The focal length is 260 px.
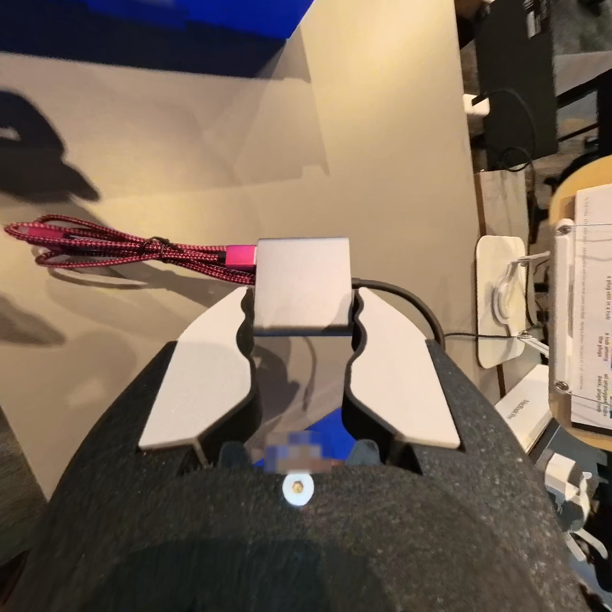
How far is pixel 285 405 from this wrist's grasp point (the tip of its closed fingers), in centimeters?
16.5

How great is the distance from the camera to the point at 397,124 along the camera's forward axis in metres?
0.327

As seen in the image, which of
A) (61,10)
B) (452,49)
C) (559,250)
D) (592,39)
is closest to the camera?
(61,10)

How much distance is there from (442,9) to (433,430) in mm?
556

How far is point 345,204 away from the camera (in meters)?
0.293

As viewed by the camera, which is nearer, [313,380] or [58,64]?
[58,64]

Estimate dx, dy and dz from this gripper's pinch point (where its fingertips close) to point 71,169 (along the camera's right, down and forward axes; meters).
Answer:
(-0.161, -0.087, 0.034)

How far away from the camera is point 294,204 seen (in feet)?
0.860

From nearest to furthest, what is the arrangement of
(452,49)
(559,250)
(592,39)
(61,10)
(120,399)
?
(120,399), (61,10), (559,250), (452,49), (592,39)

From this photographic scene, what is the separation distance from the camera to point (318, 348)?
282mm

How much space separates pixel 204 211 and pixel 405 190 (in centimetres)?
25.8

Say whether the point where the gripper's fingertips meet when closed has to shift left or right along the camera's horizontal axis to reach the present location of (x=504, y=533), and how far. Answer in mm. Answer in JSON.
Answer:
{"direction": "right", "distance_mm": 38}

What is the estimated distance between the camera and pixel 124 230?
194mm

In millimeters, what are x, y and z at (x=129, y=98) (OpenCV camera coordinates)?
(-133, -155, 193)

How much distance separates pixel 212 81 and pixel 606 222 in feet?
1.426

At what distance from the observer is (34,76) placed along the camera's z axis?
168 millimetres

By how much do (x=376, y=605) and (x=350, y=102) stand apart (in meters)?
0.375

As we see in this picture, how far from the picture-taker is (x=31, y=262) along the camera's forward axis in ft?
0.558

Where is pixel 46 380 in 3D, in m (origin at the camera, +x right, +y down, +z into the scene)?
(-0.178, 0.051, 0.176)

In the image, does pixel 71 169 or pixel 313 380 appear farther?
pixel 313 380

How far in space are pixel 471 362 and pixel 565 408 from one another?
12.0 centimetres

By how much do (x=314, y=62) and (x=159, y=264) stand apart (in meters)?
0.261

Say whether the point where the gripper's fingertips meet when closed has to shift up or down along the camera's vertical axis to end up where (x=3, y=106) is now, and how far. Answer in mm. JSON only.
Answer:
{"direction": "up", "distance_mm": 117}

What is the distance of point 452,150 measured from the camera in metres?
0.383

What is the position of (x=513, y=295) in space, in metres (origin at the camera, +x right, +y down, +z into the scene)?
(0.382, -0.019, 0.472)

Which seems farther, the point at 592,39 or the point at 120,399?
the point at 592,39

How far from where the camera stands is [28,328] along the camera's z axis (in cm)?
17.0
